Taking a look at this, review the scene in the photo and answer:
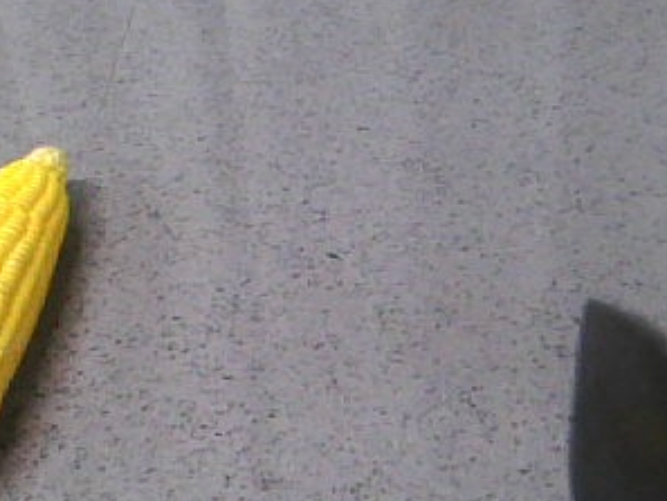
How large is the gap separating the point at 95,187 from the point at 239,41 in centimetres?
14.7

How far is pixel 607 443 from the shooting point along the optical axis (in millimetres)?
113

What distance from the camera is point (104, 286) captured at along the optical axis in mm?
459

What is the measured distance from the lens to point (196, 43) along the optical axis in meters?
0.61

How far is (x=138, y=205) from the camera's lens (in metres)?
0.50

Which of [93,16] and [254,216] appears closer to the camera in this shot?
[254,216]

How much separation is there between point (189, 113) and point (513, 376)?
0.23m

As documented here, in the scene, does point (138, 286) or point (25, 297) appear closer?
point (25, 297)

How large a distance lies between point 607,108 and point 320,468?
25.3cm

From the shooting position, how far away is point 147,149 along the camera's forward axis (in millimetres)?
536

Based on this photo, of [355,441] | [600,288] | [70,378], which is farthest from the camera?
[600,288]

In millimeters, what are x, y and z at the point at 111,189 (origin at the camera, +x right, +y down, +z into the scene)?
(-104, -28, 512)

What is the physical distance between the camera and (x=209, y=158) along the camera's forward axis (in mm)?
527

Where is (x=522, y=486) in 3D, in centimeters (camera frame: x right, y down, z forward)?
(6.0, 7.6, 37.9)

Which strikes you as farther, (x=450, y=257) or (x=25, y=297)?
(x=450, y=257)

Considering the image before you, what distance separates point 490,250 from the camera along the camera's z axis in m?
0.47

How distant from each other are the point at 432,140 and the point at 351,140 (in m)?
0.04

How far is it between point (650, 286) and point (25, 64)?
0.35 m

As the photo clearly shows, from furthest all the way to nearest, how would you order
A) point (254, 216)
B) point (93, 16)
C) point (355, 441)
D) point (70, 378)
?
1. point (93, 16)
2. point (254, 216)
3. point (70, 378)
4. point (355, 441)

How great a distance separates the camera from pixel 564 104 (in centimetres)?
54.9

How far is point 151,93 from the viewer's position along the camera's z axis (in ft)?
1.89

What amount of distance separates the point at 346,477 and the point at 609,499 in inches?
10.82

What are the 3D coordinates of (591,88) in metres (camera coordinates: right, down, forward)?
(0.128, -0.081, 0.559)
